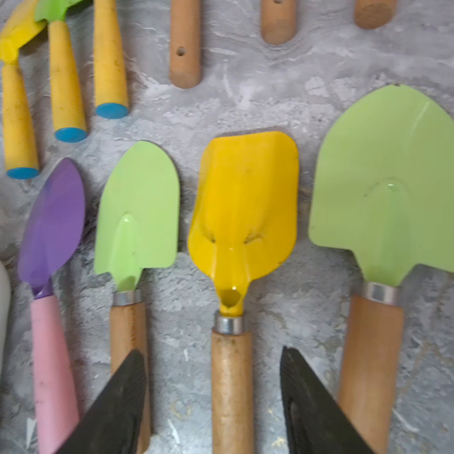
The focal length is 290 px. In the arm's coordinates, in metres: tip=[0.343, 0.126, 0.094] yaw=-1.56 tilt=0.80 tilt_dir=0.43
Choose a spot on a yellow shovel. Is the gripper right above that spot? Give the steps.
Yellow shovel: pixel (23, 29)
Going straight down, the gripper lands at: (271, 330)
Offset right in the picture ~ -0.222 m
Offset up in the picture ~ 0.243 m
Picture right, in the arm's axes = (cos(yaw), sin(yaw)) = (cos(-1.56), sin(-1.56)) = (0.011, -1.000)
Picture up, in the arm's axes = (-sin(yaw), cos(yaw)) = (1.000, 0.011)
Move = offset right * picture right + offset up * picture up = -0.222 * (0.011, -1.000) + 0.243 * (1.000, 0.011) = (0.241, 0.225) m
Goal = tip + move = (0.343, 0.126) + (0.241, 0.225) = (0.584, 0.351) m
Length of the move = sqrt(0.241**2 + 0.225**2) = 0.330 m
Lined up (within 0.02 m)? 0.330 >= 0.02, so no
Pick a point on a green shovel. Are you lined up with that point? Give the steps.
Green shovel: pixel (136, 235)
Going straight down, the gripper lands at: (271, 330)
Offset right in the picture ~ -0.086 m
Offset up in the picture ~ 0.053 m
Picture right, in the arm's axes = (cos(yaw), sin(yaw)) = (cos(-1.56), sin(-1.56)) = (0.011, -1.000)
Picture up, in the arm's axes = (-sin(yaw), cos(yaw)) = (1.000, 0.011)
Move = offset right * picture right + offset up * picture up = -0.086 * (0.011, -1.000) + 0.053 * (1.000, 0.011) = (0.052, 0.087) m
Goal = tip + move = (0.343, 0.126) + (0.052, 0.087) = (0.395, 0.213) m
Length of the move = sqrt(0.052**2 + 0.087**2) = 0.101 m
Lined up (within 0.02 m)? 0.101 >= 0.02, so no
